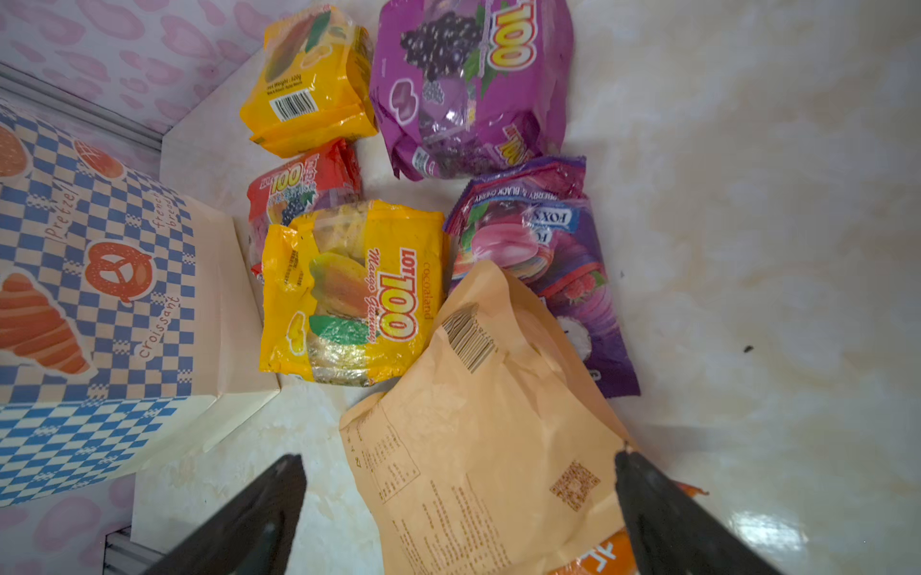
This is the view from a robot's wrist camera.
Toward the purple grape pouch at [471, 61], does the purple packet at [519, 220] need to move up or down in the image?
up

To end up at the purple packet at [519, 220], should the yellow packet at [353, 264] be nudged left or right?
right

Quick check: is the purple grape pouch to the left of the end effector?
No.

